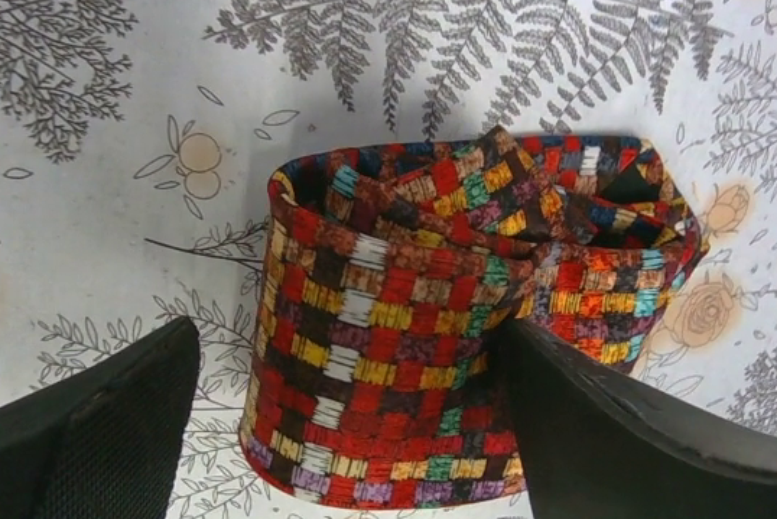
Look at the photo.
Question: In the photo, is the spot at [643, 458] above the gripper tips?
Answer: no

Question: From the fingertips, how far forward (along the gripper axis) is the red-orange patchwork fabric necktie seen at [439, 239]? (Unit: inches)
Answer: 0.3 inches

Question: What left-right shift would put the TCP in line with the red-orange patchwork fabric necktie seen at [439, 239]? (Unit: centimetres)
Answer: 1.9 centimetres to the right

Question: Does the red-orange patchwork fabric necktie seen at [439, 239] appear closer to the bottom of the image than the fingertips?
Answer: no

